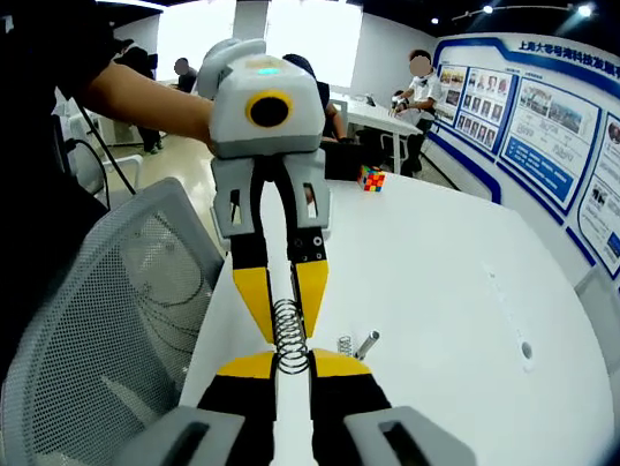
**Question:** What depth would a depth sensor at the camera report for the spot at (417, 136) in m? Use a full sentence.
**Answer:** From where the picture was taken, the spot at (417, 136) is about 2.27 meters away.

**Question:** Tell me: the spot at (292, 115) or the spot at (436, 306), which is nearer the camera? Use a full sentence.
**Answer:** Depth-wise, of the spot at (292, 115) and the spot at (436, 306), the nearer is the spot at (292, 115).

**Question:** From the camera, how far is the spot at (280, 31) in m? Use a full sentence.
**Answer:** From the lens, the spot at (280, 31) is about 3.31 meters away.

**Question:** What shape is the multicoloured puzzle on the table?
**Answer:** It is a cube.

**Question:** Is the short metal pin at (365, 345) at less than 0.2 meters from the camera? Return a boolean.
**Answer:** False

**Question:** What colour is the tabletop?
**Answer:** The tabletop is white.

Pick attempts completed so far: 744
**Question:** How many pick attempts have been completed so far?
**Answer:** 744 pick attempts

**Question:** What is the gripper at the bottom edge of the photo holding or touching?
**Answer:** A metal coil spring.

